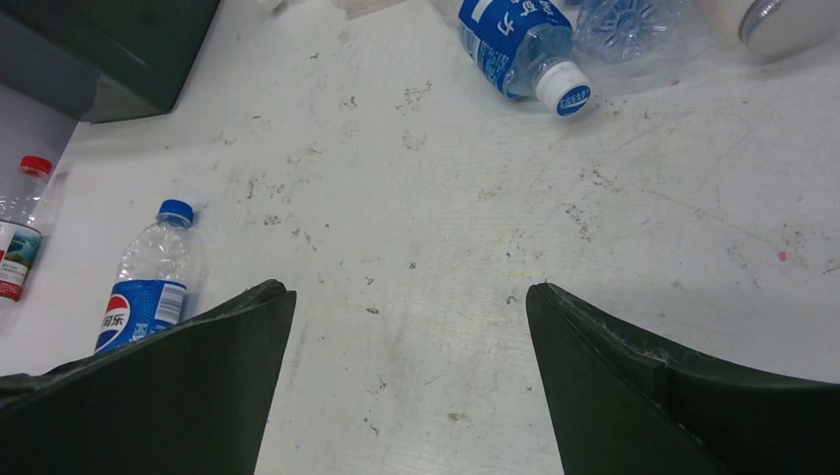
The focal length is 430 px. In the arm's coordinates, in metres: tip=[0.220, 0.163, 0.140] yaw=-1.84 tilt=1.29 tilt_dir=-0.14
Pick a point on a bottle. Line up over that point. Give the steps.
Bottle: at (158, 261)
Where the gripper would land: (507, 344)
Offset right in the picture ≈ -0.310 m
Offset up in the picture ≈ 0.091 m
Picture right, in the arm's axes = (cos(yaw), sin(yaw)) = (cos(-1.84), sin(-1.84)) = (-0.266, -0.964)
Picture up, in the arm's axes = (-sin(yaw), cos(yaw)) = (0.964, -0.266)
Move = offset right × picture right + offset up × picture up = -0.310 × (-0.266, -0.964) + 0.091 × (0.964, -0.266) = (0.170, 0.275) m
New position = tip + move = (0.220, 0.163) + (0.170, 0.275) = (0.390, 0.438) m
Length of the move = √(0.170² + 0.275²) = 0.323 m
Lined up before moving (within 0.02 m)? 0.323 ≥ 0.02, so no
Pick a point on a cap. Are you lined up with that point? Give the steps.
Cap: at (564, 91)
Where the gripper would land: (507, 344)
Offset right in the picture ≈ 0.059 m
Offset up in the picture ≈ 0.148 m
Picture right, in the arm's axes = (cos(yaw), sin(yaw)) = (cos(-1.84), sin(-1.84)) = (-0.266, -0.964)
Picture up, in the arm's axes = (-sin(yaw), cos(yaw)) = (0.964, -0.266)
Move = offset right × picture right + offset up × picture up = 0.059 × (-0.266, -0.964) + 0.148 × (0.964, -0.266) = (0.127, -0.096) m
New position = tip + move = (0.220, 0.163) + (0.127, -0.096) = (0.347, 0.067) m
Length of the move = √(0.127² + (-0.096)²) = 0.159 m
Lined up (within 0.02 m)? 0.159 ≥ 0.02, so no
